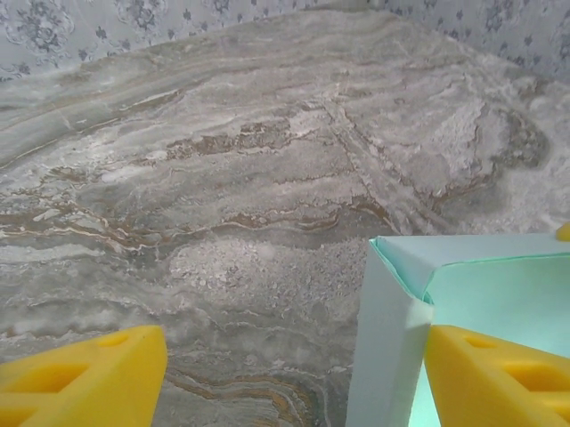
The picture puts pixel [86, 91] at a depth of 14 inches.
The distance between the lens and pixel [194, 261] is 9 inches.
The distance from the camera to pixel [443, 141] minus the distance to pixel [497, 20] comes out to -8 inches.
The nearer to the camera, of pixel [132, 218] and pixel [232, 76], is pixel [132, 218].
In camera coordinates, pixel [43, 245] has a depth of 9 inches.
